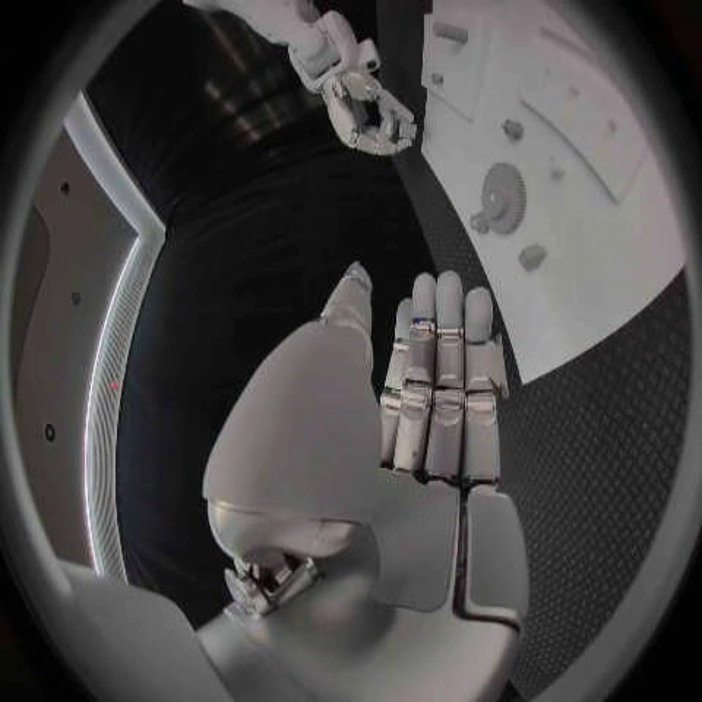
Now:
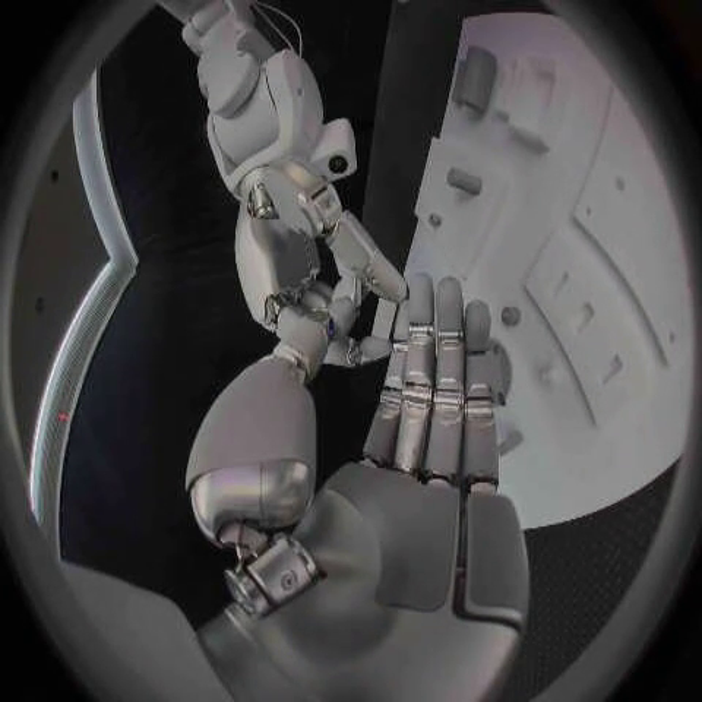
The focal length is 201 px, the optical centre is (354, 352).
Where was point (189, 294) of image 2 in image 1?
[222, 236]
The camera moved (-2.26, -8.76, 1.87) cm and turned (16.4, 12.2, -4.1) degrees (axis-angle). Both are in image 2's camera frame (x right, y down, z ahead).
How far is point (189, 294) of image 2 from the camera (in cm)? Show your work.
Same point in image 1: (222, 236)
Lens distortion: too large to triangulate
Depth by eye ≈ 96.5 cm
